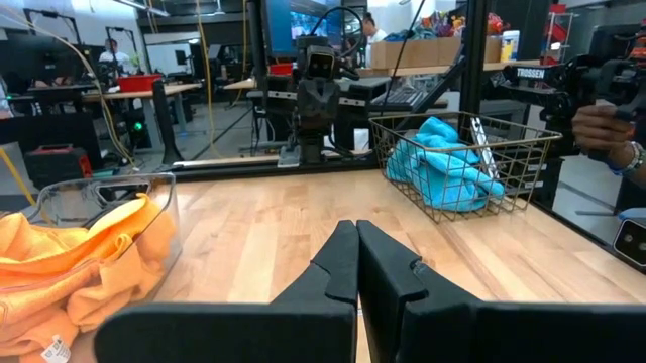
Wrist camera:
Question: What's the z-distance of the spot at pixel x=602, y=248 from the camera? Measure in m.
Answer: Approx. 0.41 m.

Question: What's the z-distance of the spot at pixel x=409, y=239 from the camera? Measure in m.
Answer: Approx. 0.47 m.

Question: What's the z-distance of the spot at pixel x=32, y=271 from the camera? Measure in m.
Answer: Approx. 0.29 m.

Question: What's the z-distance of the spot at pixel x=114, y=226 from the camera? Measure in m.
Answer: Approx. 0.33 m.

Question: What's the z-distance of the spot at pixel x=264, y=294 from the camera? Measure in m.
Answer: Approx. 0.38 m.

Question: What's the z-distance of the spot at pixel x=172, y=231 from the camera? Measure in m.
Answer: Approx. 0.42 m.

